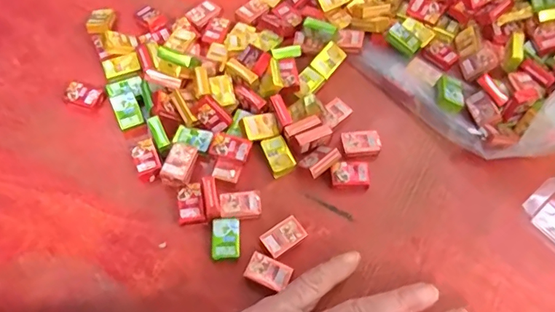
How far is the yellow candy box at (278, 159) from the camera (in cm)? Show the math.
Endpoints: (269, 138), (285, 174)
Real span ≈ 2.7 cm
Span in the image = √((285 - 269)² + (174 - 138)²) = 39 px
Focal length ≈ 470 px
Distance from the camera = focal length × real span / span in the image = 470 × 2.7 / 39 = 32.5 cm
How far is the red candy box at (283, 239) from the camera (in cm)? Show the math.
Endpoints: (266, 249), (301, 224)
Real span ≈ 2.6 cm
Span in the image = √((301 - 266)² + (249 - 224)²) = 43 px
Distance from the camera = focal length × real span / span in the image = 470 × 2.6 / 43 = 28.4 cm
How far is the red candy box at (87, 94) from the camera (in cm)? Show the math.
Endpoints: (65, 88), (103, 100)
Real span ≈ 2.9 cm
Span in the image = √((103 - 65)² + (100 - 88)²) = 40 px
Distance from the camera = focal length × real span / span in the image = 470 × 2.9 / 40 = 34.1 cm
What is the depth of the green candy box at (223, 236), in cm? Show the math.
Endpoints: (225, 218), (225, 259)
Real span ≈ 2.5 cm
Span in the image = 259 - 218 = 41 px
Distance from the camera = focal length × real span / span in the image = 470 × 2.5 / 41 = 28.7 cm
